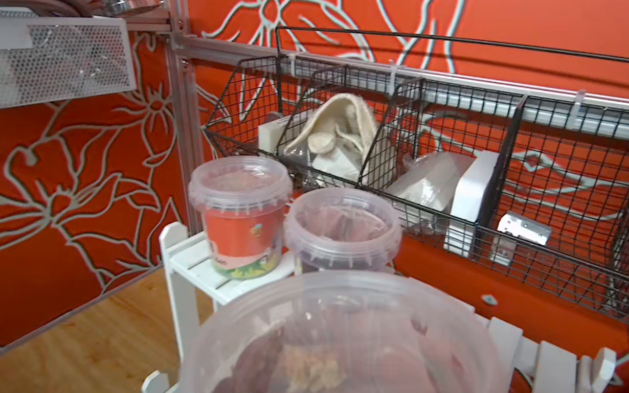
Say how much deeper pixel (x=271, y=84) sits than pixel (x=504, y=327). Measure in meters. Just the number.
0.362
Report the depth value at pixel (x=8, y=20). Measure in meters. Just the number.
0.383
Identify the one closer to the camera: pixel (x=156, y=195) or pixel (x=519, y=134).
pixel (x=519, y=134)
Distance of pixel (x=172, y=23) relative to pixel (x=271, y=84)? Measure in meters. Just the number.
0.237
